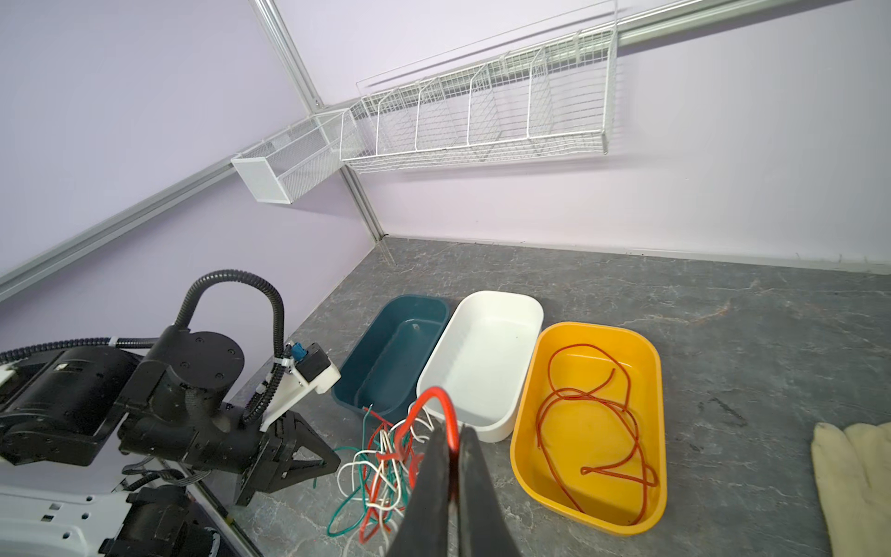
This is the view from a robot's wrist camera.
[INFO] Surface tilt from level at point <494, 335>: 3°
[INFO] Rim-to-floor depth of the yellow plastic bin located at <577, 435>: 6.2 cm
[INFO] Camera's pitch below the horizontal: 37°
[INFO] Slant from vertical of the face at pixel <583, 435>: 89°
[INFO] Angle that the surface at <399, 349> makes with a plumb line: 88°
